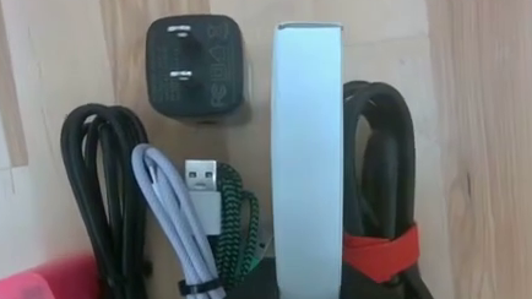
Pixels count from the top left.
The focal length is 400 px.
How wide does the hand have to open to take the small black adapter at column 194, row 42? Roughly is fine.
0.03 metres

